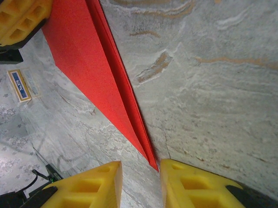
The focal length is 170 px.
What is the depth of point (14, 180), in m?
0.61
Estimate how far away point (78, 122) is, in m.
0.18
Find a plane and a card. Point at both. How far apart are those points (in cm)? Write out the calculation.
Plane: at (87, 56), depth: about 11.3 cm
Card: at (19, 84), depth: about 30.9 cm
Gap in the image plane: about 18.6 cm
Depth gap = 30.9 - 11.3 = 19.6 cm
Straight-line distance = sqrt(gap in the image plane^2 + depth gap^2) = sqrt(18.6^2 + 19.6^2) = 27.0 cm
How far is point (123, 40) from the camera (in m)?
0.09
